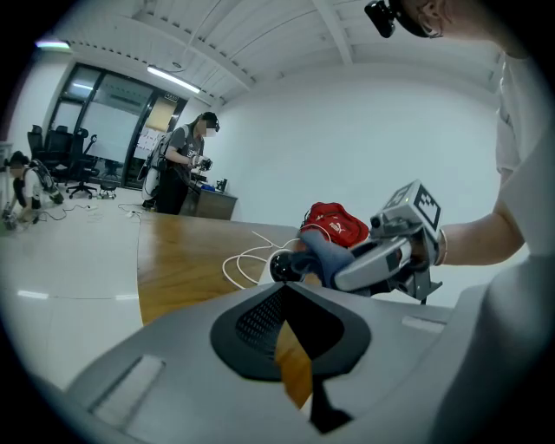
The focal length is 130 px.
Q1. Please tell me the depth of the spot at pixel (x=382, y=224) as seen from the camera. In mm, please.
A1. ~170mm

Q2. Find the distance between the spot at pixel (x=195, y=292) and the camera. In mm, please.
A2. ~180mm

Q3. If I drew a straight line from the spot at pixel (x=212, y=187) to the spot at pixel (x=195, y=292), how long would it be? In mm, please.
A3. ~1405mm

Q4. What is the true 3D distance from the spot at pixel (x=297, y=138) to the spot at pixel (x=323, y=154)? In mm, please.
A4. ~371mm

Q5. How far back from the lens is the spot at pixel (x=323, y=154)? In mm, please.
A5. ~1041mm

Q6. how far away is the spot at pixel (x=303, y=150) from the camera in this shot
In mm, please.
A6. ~1159mm

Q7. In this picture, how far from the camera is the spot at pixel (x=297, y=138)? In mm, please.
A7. ~1204mm

